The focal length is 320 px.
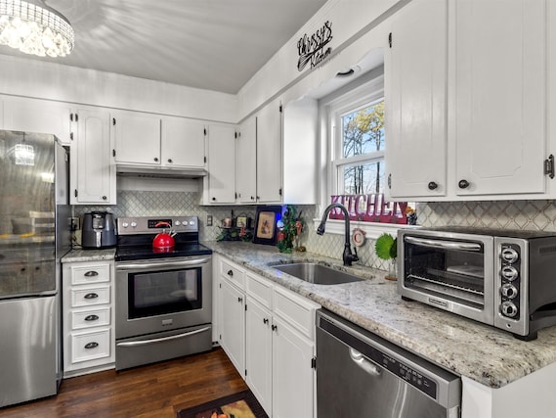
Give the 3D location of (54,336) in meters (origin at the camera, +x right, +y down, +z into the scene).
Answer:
(-1.60, 0.91, 2.26)

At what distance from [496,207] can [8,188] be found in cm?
284

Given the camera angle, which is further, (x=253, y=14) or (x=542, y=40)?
(x=253, y=14)

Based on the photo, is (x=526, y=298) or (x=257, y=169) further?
(x=257, y=169)

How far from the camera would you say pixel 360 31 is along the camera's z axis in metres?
1.59

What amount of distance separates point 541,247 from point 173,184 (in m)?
3.16

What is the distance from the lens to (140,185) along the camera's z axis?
3256 millimetres

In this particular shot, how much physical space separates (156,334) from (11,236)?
128cm

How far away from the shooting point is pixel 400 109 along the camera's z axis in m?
1.39

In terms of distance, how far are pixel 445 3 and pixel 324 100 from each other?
1.36 m

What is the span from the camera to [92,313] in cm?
251

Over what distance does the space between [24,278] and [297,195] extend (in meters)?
2.01

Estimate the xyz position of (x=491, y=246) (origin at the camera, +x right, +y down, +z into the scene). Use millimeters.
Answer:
(652, 114, 964)

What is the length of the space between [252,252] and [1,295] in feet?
5.72

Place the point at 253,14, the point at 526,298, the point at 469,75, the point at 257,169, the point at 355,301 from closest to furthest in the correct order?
the point at 526,298 → the point at 469,75 → the point at 355,301 → the point at 253,14 → the point at 257,169

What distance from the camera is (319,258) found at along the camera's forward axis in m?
2.30

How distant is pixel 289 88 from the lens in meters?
2.35

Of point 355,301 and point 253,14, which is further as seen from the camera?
point 253,14

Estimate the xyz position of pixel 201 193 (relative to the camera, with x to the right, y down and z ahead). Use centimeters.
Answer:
(-82, -17, 339)

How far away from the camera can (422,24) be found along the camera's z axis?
128 cm

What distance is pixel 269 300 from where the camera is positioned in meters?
1.87

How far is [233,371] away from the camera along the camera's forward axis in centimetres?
253

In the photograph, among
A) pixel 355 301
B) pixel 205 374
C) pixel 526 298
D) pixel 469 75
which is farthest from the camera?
pixel 205 374
